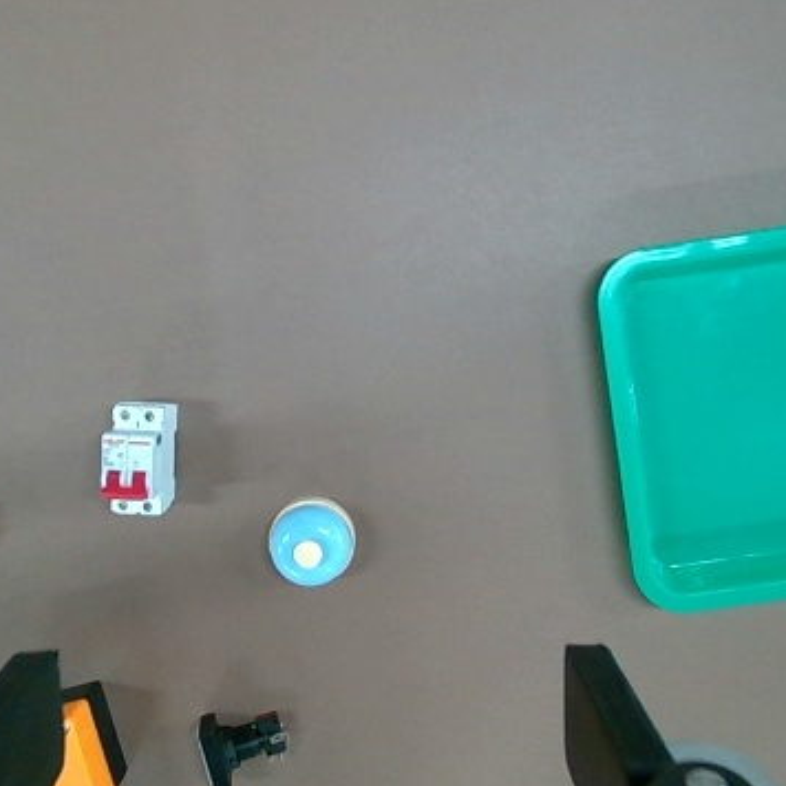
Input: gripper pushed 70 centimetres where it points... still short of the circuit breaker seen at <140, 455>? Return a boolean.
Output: false
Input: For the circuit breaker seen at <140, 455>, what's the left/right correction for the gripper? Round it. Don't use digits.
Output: fourteen centimetres to the left
